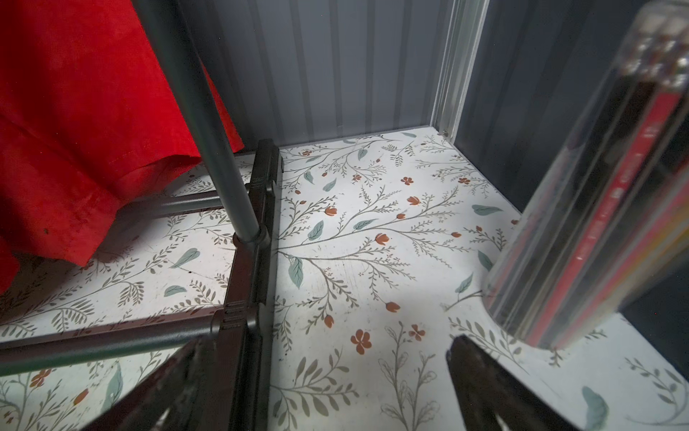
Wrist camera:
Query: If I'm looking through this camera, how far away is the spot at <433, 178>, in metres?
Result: Maybe 0.337 metres.
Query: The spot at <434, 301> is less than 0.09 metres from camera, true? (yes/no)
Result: No.
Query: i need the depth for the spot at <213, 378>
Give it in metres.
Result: I'd estimate 0.150 metres.
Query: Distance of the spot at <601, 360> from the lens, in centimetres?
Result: Around 17.3 centimetres.
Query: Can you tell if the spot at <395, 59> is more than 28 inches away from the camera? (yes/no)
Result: No.
